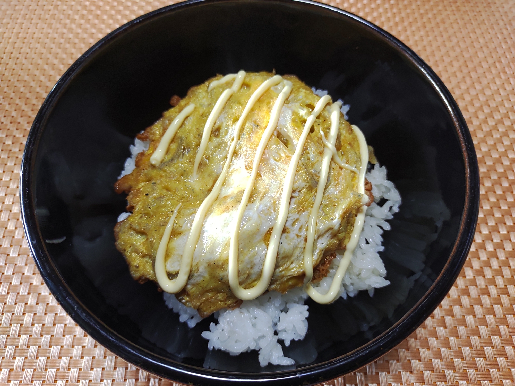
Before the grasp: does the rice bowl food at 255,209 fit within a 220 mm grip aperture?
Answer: Yep.
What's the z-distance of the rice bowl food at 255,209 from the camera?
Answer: 0.14 m.
